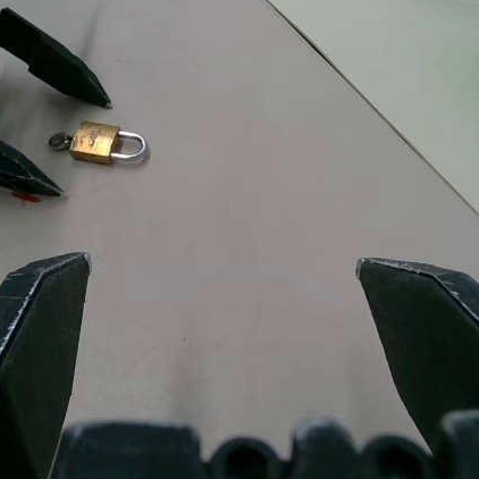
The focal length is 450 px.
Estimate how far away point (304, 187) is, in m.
0.250
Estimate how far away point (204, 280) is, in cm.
21.4
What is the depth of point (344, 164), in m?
0.262
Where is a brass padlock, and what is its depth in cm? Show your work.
Position in the image: (95, 143)
Opposite edges: (53, 135), (147, 151)
Apparent size = √((147 − 53)² + (151 − 135)²) = 95 px
Real size ≈ 5.6 cm
Depth = focal length × real size / apparent size = 450 × 5.6 / 95 = 26.5 cm
